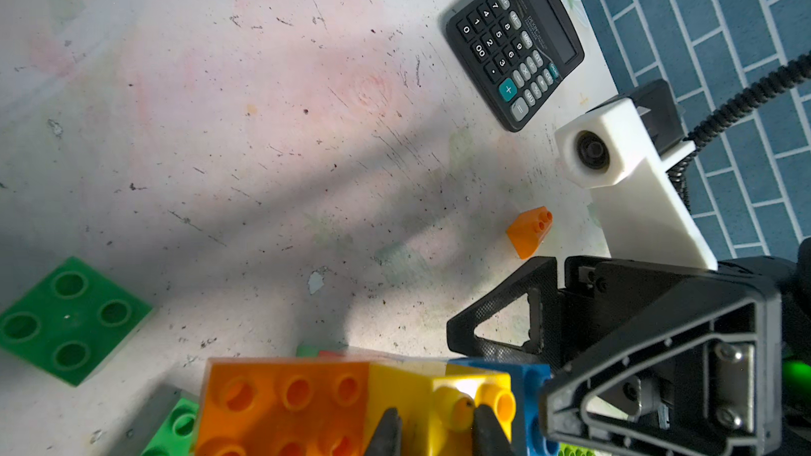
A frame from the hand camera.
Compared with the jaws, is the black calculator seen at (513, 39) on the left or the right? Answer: right
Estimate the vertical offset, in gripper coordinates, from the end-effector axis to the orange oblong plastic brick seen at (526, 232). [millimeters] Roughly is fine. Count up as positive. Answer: -60
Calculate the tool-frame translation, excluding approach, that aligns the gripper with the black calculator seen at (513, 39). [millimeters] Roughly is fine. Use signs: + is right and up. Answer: 78, 86
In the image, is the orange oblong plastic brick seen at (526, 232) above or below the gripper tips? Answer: above
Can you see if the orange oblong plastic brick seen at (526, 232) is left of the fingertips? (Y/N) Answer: N
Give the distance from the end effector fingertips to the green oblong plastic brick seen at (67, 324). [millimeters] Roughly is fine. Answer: 133
